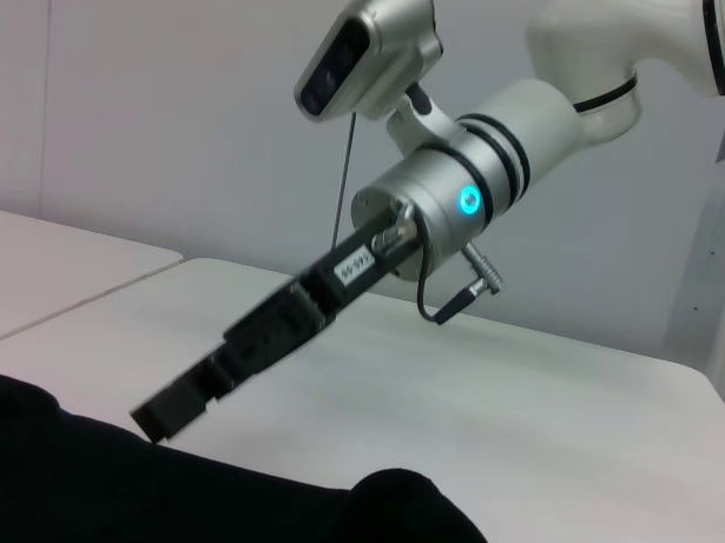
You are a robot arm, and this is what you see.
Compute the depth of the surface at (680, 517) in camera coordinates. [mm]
454
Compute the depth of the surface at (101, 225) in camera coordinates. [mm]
914
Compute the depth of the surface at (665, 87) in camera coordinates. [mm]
753
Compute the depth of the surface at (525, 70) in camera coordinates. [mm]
774
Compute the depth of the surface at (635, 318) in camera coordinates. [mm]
802
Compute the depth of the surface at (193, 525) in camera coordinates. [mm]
355
